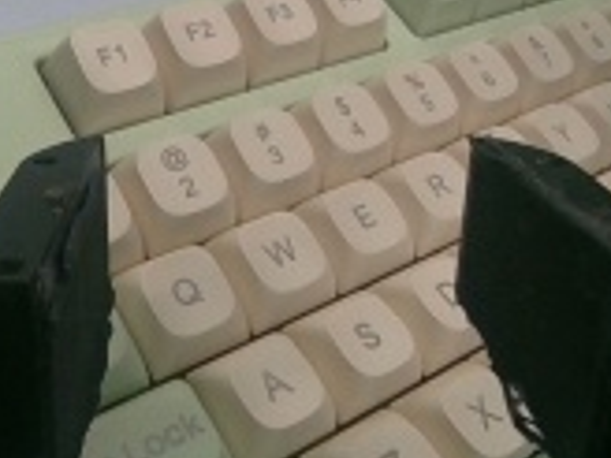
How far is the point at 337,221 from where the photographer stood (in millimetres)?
143

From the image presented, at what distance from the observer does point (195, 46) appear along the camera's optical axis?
0.489 ft

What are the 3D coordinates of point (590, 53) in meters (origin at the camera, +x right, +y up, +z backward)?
(0.064, 0.040, -0.192)

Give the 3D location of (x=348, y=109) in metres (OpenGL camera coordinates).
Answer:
(0.008, 0.023, -0.156)

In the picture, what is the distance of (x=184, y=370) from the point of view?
123mm

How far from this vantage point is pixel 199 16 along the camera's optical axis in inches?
6.00

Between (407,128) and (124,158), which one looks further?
(407,128)

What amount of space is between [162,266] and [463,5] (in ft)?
0.342

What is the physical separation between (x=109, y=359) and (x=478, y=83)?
0.099 m

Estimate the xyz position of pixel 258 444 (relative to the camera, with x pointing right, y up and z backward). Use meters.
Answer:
(-0.007, -0.031, -0.117)

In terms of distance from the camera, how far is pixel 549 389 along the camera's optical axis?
8.6cm

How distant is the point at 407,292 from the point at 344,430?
0.027m

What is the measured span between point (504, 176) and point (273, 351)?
0.048 metres

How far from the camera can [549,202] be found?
0.086m

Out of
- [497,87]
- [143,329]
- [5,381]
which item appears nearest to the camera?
[5,381]

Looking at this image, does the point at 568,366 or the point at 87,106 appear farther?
the point at 87,106

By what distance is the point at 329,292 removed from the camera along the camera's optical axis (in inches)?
5.48

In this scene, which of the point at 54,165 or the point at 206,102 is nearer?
the point at 54,165

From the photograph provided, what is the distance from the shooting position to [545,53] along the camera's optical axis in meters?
0.186

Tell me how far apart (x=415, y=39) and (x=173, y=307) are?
9.5cm

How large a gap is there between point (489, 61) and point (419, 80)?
0.021m

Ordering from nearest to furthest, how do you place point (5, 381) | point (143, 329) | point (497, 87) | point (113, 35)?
1. point (5, 381)
2. point (143, 329)
3. point (113, 35)
4. point (497, 87)

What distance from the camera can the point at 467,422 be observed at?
0.129 m
